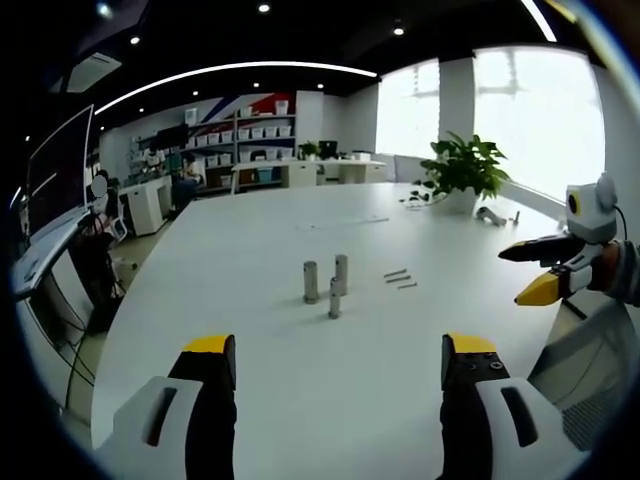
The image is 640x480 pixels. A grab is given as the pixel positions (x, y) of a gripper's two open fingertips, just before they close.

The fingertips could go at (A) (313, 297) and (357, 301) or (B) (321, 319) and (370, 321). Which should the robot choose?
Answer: A

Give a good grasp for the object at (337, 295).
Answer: [[320, 305], [347, 292]]

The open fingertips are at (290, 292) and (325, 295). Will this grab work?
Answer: No

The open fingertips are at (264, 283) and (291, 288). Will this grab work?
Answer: No

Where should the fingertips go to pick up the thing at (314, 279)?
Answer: [[296, 279], [325, 283]]

